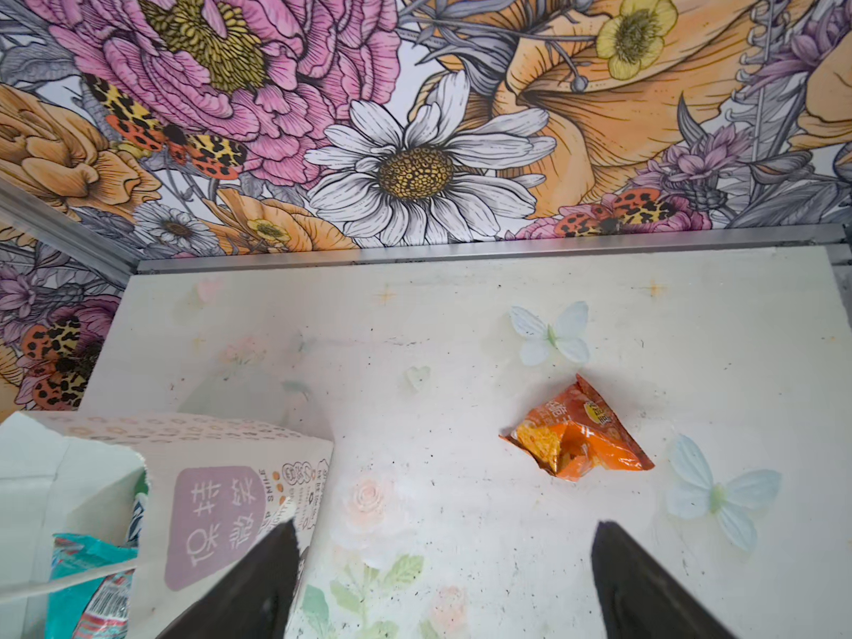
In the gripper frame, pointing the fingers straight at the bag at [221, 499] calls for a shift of 17 cm to the left and 14 cm down.
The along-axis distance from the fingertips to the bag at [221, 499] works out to 13 cm.
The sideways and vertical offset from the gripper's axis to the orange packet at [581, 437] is 14 cm to the right and 16 cm down.
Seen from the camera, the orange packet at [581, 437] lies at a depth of 36 cm.
